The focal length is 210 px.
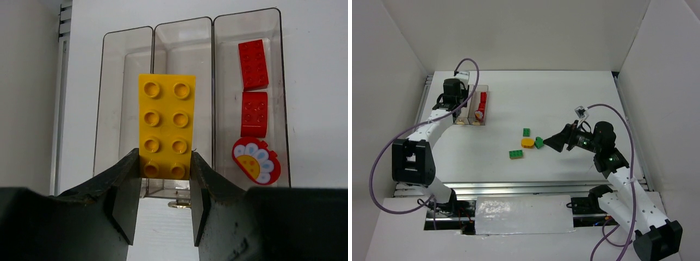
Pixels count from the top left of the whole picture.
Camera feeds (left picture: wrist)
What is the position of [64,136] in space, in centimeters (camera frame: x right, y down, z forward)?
(-19.5, 0.7, 37.8)

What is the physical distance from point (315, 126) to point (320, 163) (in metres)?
0.047

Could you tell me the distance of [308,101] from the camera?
27.9cm

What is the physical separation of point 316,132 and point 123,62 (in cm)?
30.8

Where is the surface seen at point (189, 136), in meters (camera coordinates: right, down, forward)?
(0.010, 0.002, 0.129)

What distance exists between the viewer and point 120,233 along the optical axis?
8.9 cm

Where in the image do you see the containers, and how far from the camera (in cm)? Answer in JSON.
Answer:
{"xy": [182, 24], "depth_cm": 28.4}

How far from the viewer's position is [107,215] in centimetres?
7.3

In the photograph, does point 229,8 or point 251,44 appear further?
point 229,8

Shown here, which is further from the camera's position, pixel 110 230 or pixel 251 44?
pixel 251 44

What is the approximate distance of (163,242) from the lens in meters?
0.303

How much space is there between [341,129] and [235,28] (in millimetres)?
189

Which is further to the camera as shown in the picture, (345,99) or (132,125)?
(132,125)

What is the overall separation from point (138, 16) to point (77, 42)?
0.423 ft

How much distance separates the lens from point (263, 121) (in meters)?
0.270

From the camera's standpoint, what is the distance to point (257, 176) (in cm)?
25.1

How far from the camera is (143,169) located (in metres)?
0.134

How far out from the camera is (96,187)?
81 millimetres
